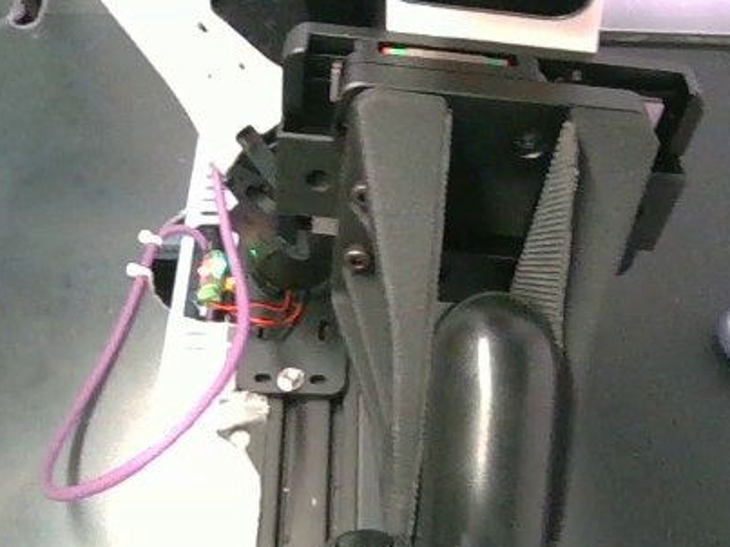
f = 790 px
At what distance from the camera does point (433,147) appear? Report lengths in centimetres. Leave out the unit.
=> 16
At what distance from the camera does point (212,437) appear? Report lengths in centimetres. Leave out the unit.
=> 49
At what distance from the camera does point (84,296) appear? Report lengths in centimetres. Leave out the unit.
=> 54
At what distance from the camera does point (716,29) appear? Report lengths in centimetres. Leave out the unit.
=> 77
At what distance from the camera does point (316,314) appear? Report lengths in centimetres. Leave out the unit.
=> 52
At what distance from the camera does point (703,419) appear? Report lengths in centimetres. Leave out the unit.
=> 51
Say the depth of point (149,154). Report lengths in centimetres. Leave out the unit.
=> 60
